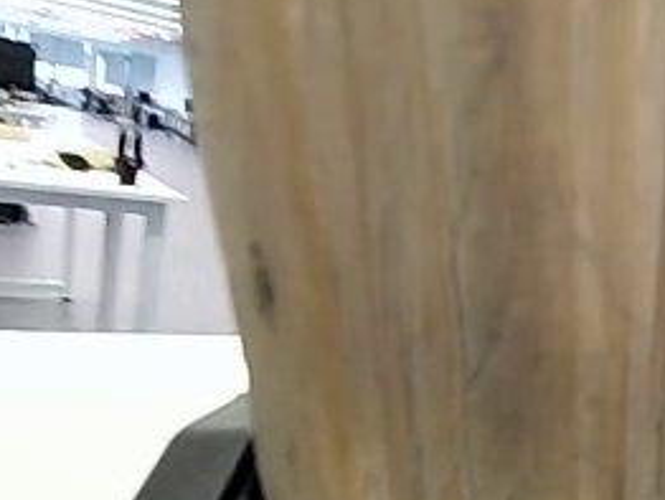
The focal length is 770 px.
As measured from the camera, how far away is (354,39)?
2.30 inches

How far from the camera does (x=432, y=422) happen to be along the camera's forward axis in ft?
0.201

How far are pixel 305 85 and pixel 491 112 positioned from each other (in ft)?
0.045

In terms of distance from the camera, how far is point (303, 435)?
65mm

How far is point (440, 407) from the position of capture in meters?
0.061

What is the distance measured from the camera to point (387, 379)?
0.202 feet

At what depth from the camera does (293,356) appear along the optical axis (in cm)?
6.4

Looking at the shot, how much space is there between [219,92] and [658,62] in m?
0.032

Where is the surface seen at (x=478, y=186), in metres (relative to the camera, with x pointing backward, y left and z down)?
(-0.058, -0.011, -0.005)

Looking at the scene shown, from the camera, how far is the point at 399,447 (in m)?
0.063

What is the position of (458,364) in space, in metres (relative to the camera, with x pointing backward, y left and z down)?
(-0.060, -0.010, 0.009)

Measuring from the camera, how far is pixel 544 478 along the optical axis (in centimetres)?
6.1

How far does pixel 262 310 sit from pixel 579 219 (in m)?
0.026

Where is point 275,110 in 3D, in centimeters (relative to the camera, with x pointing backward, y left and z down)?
(-6.1, 0.4, -1.0)

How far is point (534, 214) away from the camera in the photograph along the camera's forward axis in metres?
0.057
